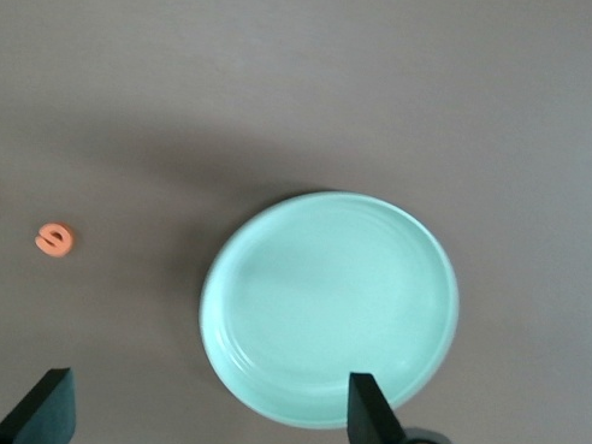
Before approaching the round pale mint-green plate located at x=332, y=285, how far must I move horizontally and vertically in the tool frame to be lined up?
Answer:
You'd move 0.083 m right and 0.024 m down.
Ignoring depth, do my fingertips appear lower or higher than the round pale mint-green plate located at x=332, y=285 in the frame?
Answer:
In the frame, the fingertips appear lower than the round pale mint-green plate located at x=332, y=285.
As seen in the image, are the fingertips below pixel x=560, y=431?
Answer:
No.
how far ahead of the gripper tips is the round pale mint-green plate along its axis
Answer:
I'd say 0.210 m.
